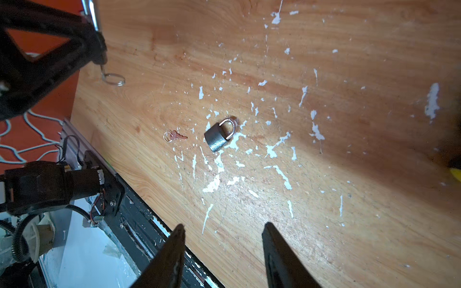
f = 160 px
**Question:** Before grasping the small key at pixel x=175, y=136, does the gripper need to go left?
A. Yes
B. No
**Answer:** A. Yes

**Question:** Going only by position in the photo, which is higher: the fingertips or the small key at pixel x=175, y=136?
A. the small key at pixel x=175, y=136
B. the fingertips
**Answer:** A. the small key at pixel x=175, y=136

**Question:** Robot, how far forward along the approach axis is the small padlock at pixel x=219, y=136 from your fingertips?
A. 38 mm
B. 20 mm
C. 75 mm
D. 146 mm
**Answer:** D. 146 mm

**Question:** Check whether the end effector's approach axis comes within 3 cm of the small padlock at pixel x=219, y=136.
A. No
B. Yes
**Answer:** B. Yes

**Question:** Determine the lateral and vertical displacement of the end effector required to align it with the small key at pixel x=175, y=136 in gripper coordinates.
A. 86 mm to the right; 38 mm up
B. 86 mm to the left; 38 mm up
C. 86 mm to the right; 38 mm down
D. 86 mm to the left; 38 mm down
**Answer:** D. 86 mm to the left; 38 mm down

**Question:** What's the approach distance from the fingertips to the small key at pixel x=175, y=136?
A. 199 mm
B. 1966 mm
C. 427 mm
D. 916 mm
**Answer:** A. 199 mm

